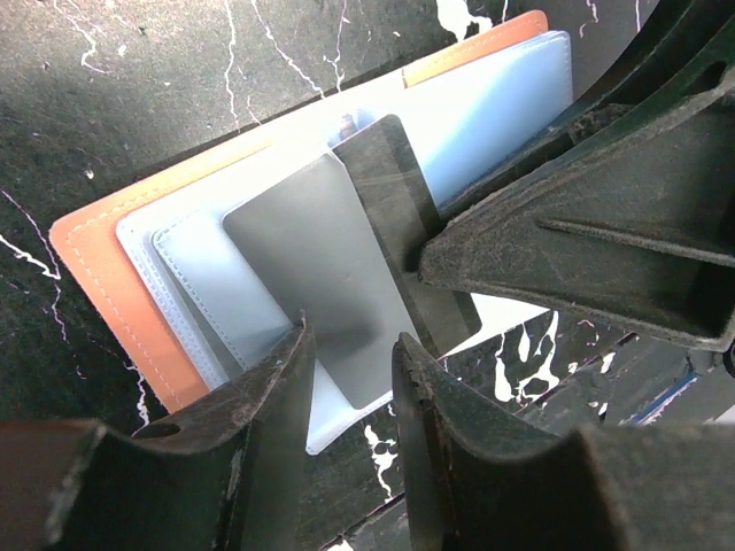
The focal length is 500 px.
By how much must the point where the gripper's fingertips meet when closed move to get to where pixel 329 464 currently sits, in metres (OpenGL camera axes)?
(-0.009, -0.051, -0.035)

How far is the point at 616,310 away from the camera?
0.135 metres

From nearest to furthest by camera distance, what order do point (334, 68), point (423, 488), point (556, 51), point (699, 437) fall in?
1. point (699, 437)
2. point (423, 488)
3. point (334, 68)
4. point (556, 51)

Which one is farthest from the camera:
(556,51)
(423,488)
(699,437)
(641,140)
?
(556,51)

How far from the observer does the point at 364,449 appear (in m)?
0.191

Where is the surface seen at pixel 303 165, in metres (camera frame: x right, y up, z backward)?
(-0.017, 0.029, -0.131)

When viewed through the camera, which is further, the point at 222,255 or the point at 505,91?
the point at 505,91

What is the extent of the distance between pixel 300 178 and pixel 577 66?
0.120m

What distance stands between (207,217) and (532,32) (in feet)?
0.404

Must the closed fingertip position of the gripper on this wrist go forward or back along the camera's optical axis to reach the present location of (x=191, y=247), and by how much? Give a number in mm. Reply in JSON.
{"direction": "back", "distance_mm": 24}

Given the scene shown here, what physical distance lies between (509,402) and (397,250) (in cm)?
11.7

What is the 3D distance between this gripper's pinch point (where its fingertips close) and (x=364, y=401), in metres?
0.032

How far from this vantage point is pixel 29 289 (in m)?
0.116

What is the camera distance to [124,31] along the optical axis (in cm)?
11.0

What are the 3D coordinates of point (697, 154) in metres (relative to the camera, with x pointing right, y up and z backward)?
(0.078, 0.029, -0.119)

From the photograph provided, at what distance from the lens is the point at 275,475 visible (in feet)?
0.291

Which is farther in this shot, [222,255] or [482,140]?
[482,140]

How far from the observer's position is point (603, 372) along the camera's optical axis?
265mm

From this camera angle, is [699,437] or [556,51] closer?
[699,437]

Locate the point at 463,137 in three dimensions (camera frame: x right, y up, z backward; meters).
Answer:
(0.029, 0.042, -0.152)

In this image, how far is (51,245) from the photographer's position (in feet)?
0.380

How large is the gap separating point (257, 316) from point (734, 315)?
122mm

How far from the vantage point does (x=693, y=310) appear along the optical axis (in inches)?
5.27

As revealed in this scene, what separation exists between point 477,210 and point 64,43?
0.104 meters

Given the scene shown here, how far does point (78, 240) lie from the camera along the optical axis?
4.58 inches

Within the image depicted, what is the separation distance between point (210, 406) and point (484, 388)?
0.154 meters

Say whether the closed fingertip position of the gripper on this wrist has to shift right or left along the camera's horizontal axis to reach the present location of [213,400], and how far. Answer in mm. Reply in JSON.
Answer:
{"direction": "left", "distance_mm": 23}
